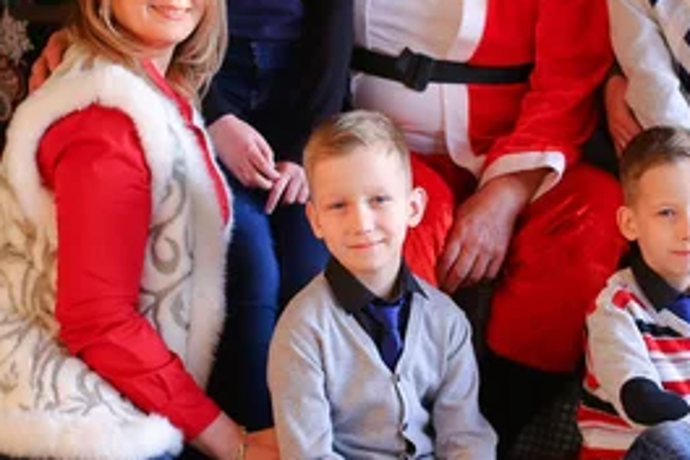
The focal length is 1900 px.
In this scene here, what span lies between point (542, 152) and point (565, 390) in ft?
1.40

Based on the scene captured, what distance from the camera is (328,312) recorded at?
290 centimetres

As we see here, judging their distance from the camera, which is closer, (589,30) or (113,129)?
(113,129)

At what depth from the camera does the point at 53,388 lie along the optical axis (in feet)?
9.25

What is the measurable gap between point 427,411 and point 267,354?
30 centimetres

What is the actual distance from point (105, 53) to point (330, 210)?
1.42 feet

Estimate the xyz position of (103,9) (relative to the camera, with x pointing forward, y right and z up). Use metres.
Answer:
(2.96, -0.38, 0.35)

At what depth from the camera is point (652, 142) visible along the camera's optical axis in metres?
3.02

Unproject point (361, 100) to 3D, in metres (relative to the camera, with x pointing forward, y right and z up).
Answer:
(3.55, 0.03, 0.24)

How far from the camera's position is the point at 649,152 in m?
3.01

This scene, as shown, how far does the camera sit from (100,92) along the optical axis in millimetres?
2888

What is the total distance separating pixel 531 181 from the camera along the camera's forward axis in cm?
343

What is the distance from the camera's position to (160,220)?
2.94 m

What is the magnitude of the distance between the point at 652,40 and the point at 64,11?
1384mm

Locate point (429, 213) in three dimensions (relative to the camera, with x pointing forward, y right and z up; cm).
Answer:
(334, 15, 3)

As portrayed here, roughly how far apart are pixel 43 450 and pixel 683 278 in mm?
1038

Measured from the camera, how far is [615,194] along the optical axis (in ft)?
11.1

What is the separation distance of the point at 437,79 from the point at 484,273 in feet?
1.28

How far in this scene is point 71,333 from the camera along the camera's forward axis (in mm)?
2833

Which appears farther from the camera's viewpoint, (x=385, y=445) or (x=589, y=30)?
(x=589, y=30)

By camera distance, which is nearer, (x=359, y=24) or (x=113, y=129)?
(x=113, y=129)
